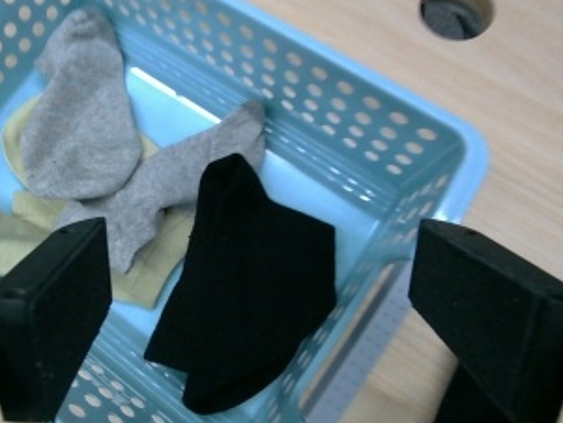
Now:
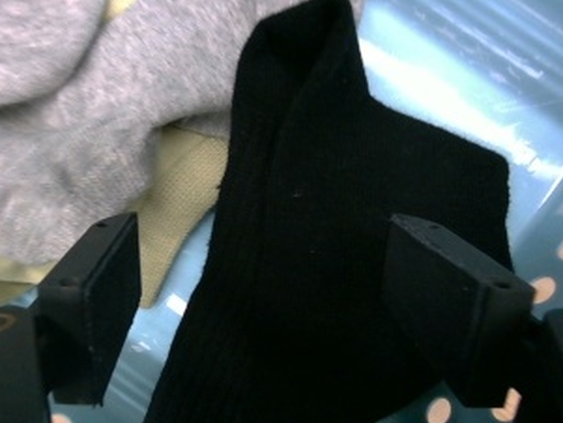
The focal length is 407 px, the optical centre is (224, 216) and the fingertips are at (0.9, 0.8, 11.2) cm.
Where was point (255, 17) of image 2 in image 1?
[209, 161]
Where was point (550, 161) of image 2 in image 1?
[362, 229]
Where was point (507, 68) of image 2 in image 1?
[336, 186]
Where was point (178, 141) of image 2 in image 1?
[172, 218]
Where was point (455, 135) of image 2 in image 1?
[308, 215]
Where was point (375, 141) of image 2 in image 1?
[266, 217]
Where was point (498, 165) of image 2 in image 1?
[329, 230]
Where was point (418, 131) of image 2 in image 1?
[288, 213]
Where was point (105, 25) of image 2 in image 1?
[140, 163]
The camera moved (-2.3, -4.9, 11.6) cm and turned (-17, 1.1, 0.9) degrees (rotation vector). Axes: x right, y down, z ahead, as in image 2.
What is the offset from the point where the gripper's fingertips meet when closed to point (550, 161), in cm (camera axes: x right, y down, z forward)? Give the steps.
Match in image 1: (362, 229)
Lens distortion: small
Without the rotation = (362, 229) rotated by (17, -1.1, -0.9) degrees = (357, 104)
Parallax in x = 357 − 550 = -193 px
Pixels from centre = 357 − 224 = 133 px
Depth = (focal length × move right − pixels from centre × move ahead) ÷ parallax = (407 × (-2.3) − 133 × 11.6) ÷ (-193) = (-936.1 − 1542.8) ÷ (-193) = -2478.9 ÷ (-193) = 12.8 cm
Right of the camera ≈ 10.4 cm
Down from the camera ≈ -1.7 cm
Offset = (right, down, depth) − fingertips = (10.4, -1.7, 12.8) − (0.9, 0.8, 11.2) = (9.5, -2.5, 1.6) cm
Between the fingers? no
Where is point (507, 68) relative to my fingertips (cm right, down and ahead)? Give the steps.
Match in image 1: (336, 186)
Lens distortion: small
Without the rotation = (336, 186) rotated by (17, -1.1, -0.9) degrees = (334, 57)
Parallax in x = 334 − 507 = -173 px
Pixels from centre = 334 − 224 = 110 px
Depth = (focal length × move right − pixels from centre × move ahead) ÷ parallax = (407 × (-2.3) − 110 × 11.6) ÷ (-173) = (-936.1 − 1276) ÷ (-173) = -2212.1 ÷ (-173) = 12.8 cm
Right of the camera = (x − centre x) × depth ÷ focal length = (507 − 224) × 12.8 ÷ 407 = 8.9 cm
Down from the camera = (y − centre y) × depth ÷ focal length = (68 − 216) × 12.8 ÷ 407 = -4.7 cm
Offset = (right, down, depth) − fingertips = (8.9, -4.7, 12.8) − (0.9, 0.8, 11.2) = (8.0, -5.5, 1.6) cm
Between the fingers? no
